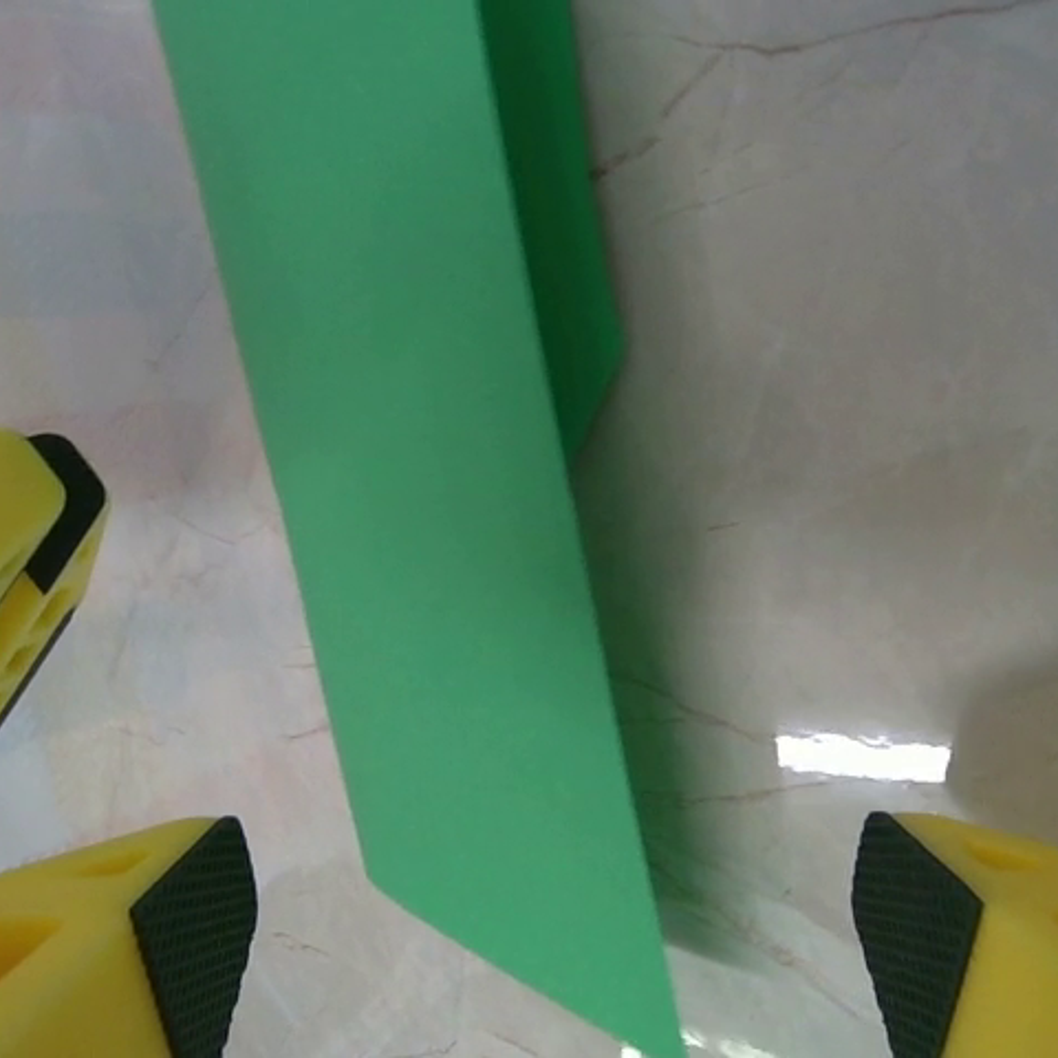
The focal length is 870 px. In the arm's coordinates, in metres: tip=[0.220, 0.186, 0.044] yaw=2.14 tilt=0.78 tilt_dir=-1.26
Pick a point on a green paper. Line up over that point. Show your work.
Green paper: at (340, 115)
Spot straight below the gripper: (735, 734)
Error right in the picture ≈ -0.062 m
Error up in the picture ≈ 0.083 m
Picture right, in the arm's axes = (cos(yaw), sin(yaw)) = (cos(2.14), sin(2.14)) = (-0.539, 0.842)
Picture up, in the arm's axes = (-sin(yaw), cos(yaw)) = (-0.842, -0.539)
Move = error right · picture right + error up · picture up = -0.062 · (-0.539, 0.842) + 0.083 · (-0.842, -0.539) = (-0.036, -0.097) m
Target = tip + move = (0.220, 0.186) + (-0.036, -0.097) = (0.184, 0.089) m
Distance to move = √((-0.036)² + (-0.097)²) = 0.103 m
Lined up to begin with (within 0.02 m)? 0.103 ≥ 0.02, so no
